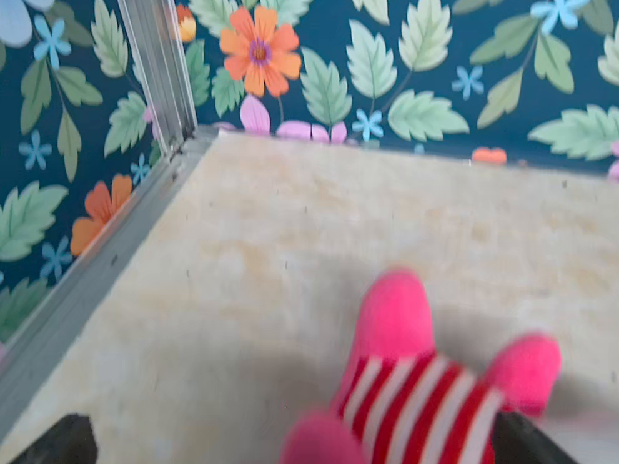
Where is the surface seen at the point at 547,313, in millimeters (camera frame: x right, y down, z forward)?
(155, 48, 283)

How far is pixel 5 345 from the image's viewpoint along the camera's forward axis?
1.064 ft

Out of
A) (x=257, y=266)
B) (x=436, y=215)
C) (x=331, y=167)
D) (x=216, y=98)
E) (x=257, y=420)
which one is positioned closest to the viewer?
(x=257, y=420)

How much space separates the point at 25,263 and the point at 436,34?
381 mm

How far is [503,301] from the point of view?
29.0 cm

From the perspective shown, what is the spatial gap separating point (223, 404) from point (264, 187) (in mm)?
193

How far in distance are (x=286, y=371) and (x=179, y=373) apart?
0.065 meters

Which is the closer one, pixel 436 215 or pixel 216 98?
pixel 436 215

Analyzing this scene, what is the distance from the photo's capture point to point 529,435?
0.290 feet

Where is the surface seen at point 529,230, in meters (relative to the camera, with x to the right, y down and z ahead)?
(0.175, -0.003, 0.338)

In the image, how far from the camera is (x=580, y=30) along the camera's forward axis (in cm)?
32.4

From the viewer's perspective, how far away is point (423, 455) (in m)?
0.171

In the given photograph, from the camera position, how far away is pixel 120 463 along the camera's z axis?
228 mm

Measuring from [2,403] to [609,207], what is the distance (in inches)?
18.92

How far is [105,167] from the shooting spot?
0.396 meters

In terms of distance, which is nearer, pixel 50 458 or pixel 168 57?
pixel 50 458

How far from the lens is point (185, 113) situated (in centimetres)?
44.8

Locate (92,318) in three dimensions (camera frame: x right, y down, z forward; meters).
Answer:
(-0.156, 0.056, 0.301)

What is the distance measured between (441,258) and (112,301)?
9.63 inches

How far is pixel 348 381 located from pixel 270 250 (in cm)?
13.8

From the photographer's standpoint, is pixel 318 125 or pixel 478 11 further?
pixel 318 125

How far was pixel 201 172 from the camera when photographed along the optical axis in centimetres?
41.0

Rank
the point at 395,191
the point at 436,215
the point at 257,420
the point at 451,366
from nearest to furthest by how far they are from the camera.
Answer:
the point at 451,366 < the point at 257,420 < the point at 436,215 < the point at 395,191
